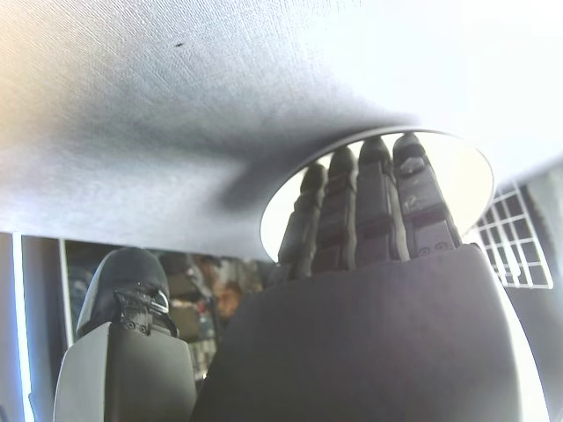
**the depth at the surface at (4, 184)?**
15 centimetres

**distance from camera to the surface at (179, 89)?**
12 centimetres

**the surface at (71, 41) further from lens than the surface at (204, 156)**
Nope

**I need to know: is the surface at (274, 156) over 30 centimetres from the camera?**
Nope

**Depth comparison between the surface at (224, 36) and the surface at (36, 305): which is farther?**
The surface at (36, 305)

